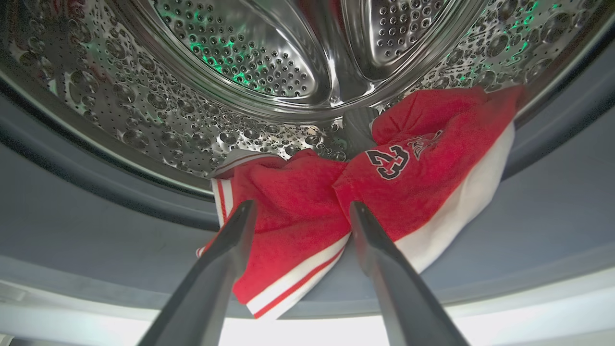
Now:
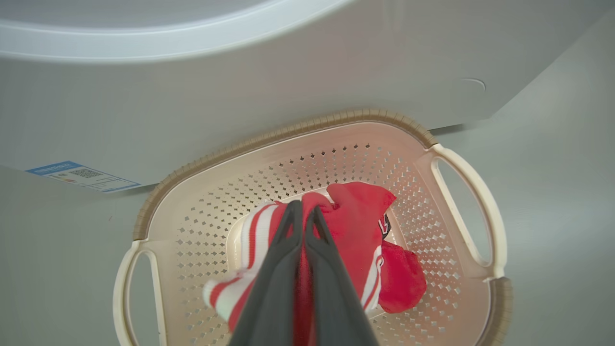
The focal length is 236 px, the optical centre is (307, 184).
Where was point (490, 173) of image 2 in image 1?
out of view
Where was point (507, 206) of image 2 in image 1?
out of view
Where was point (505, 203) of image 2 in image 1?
out of view
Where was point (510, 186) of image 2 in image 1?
out of view
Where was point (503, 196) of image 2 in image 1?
out of view
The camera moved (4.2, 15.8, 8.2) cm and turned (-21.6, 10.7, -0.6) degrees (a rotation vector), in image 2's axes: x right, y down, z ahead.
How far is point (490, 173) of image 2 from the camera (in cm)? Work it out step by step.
Same point in image 1: out of view, so can't triangulate
Depth by eye ≈ 38.1 cm
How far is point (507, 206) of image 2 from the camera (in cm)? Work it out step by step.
Same point in image 1: out of view, so can't triangulate
Depth by eye ≈ 37.1 cm
